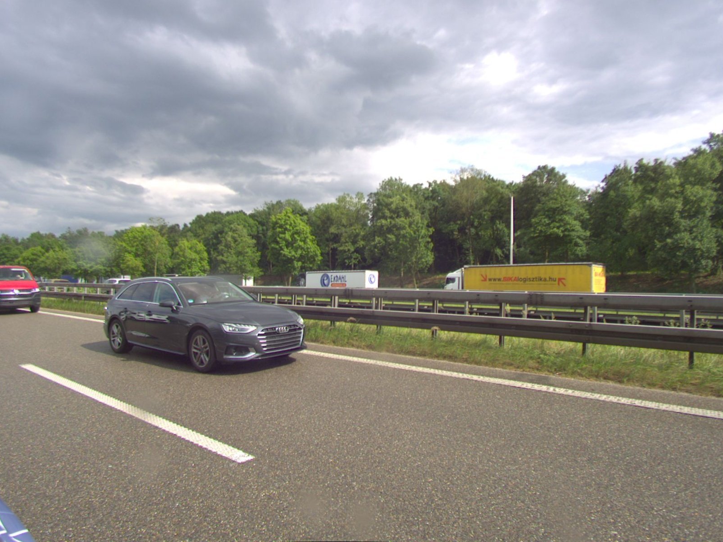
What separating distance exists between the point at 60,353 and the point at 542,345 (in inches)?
360

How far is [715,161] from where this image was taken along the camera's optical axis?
1608 inches

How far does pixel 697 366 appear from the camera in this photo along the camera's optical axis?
6.19 meters

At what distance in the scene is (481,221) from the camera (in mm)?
72820

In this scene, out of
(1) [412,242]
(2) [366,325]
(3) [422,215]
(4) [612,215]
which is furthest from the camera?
(3) [422,215]

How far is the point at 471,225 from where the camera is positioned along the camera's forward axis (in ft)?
241

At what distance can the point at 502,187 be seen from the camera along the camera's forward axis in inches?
3083

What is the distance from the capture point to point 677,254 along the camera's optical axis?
39258mm

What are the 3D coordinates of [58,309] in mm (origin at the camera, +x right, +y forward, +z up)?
(-13454, 19389, -1663)

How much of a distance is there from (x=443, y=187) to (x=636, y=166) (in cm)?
3304

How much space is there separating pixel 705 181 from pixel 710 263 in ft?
23.2

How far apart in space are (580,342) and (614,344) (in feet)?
1.41

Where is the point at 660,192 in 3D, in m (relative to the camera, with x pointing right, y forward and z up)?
(26.68, 41.63, 6.80)

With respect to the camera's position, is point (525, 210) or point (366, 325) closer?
point (366, 325)

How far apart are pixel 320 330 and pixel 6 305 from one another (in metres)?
14.8

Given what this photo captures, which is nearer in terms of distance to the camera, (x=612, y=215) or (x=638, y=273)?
(x=612, y=215)

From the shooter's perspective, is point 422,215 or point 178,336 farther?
point 422,215

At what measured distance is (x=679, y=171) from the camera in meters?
43.4

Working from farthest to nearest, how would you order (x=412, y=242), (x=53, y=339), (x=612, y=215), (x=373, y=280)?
(x=373, y=280)
(x=612, y=215)
(x=412, y=242)
(x=53, y=339)

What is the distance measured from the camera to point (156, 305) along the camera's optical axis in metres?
7.39

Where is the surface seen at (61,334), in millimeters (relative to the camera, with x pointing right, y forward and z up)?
(-7961, 11580, -1620)

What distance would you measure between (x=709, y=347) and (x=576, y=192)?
53129 mm

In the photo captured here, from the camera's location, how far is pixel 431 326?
843 cm
